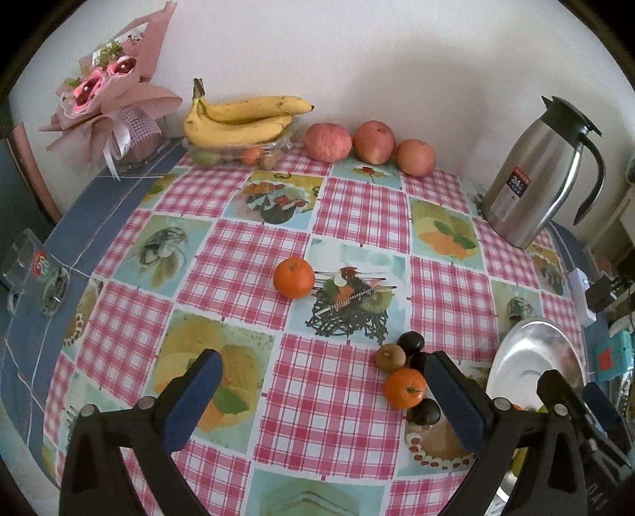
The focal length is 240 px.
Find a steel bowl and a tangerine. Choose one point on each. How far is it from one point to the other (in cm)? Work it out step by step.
Steel bowl: at (519, 359), depth ≈ 21.3 cm
Tangerine: at (294, 276), depth ≈ 21.9 cm
Offset across the image ≈ 28.4 cm
Depth offset = 21.9 - 21.3 = 0.6 cm
Straight-line distance = √(offset across the image² + depth offset²) = √(28.4² + 0.6²) = 28.4 cm
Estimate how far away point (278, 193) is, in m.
0.32
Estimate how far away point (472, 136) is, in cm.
33.7
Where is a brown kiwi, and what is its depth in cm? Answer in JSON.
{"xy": [389, 357], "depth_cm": 19.4}
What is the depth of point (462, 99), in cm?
28.6
